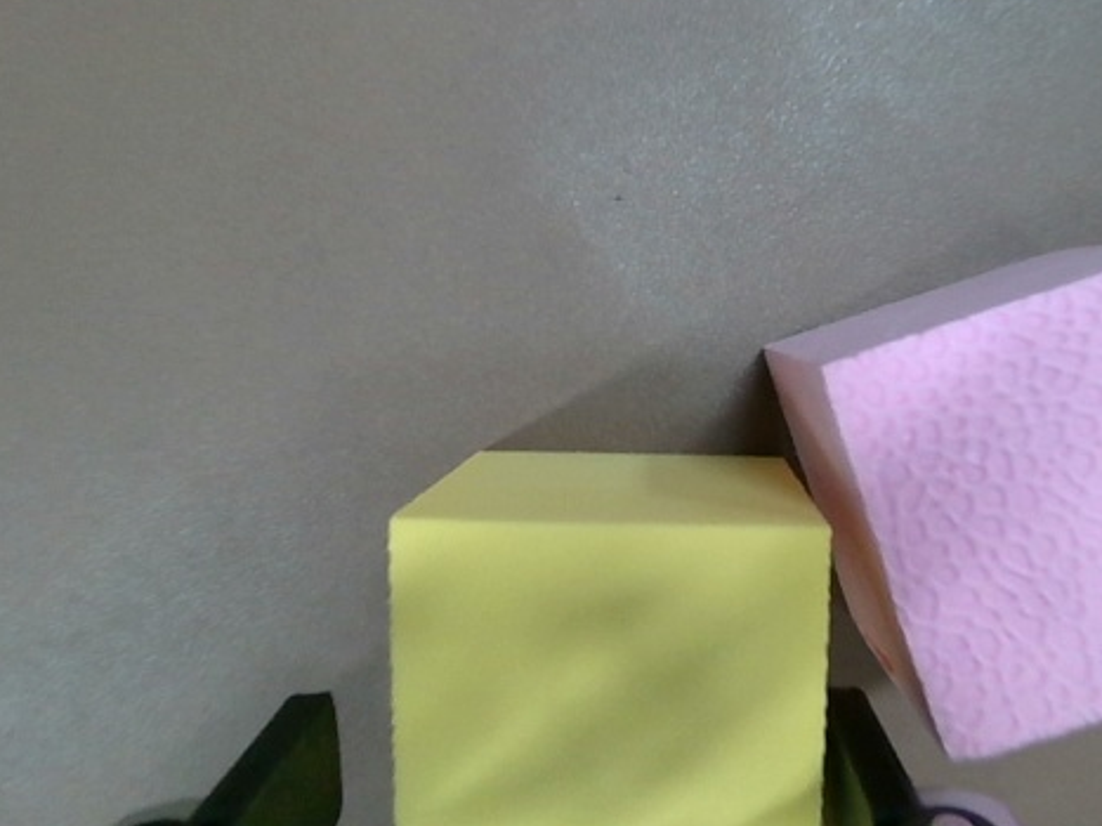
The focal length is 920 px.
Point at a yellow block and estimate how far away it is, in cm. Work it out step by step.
Position in the image: (609, 617)
Endpoints: (392, 687), (821, 695)
Size in the image = √((821 − 392)² + (695 − 687)²) = 429 px
Real size ≈ 6.1 cm
Depth = focal length × real size / size in the image = 920 × 6.1 / 429 = 13.1 cm
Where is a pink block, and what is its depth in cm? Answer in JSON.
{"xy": [1060, 456], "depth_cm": 12.3}
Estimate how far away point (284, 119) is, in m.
0.184
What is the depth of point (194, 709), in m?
0.195
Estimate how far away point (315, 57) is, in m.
0.183
